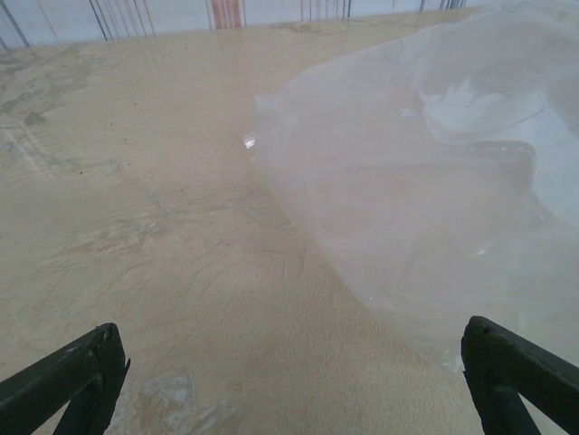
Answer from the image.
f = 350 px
Need depth of the surface at column 425, row 63 from the camera.
A: 109.1 centimeters
B: 31.1 centimeters
C: 58.3 centimeters
D: 16.6 centimeters
B: 31.1 centimeters
Which is nearer to us in this shot, the surface at column 553, row 230 or the surface at column 32, row 112?
A: the surface at column 32, row 112
B: the surface at column 553, row 230
B: the surface at column 553, row 230
Which of the surface at column 451, row 155 or the surface at column 199, row 377 is the shorter distance from the camera?
A: the surface at column 199, row 377
B: the surface at column 451, row 155
A: the surface at column 199, row 377
Estimate depth: the surface at column 373, row 295.
A: 35.9 centimeters
B: 17.5 centimeters
B: 17.5 centimeters
Distance of the surface at column 28, row 90 from the lens?
A: 31.1 centimeters
B: 100.9 centimeters
C: 56.0 centimeters
D: 181.9 centimeters
A: 31.1 centimeters
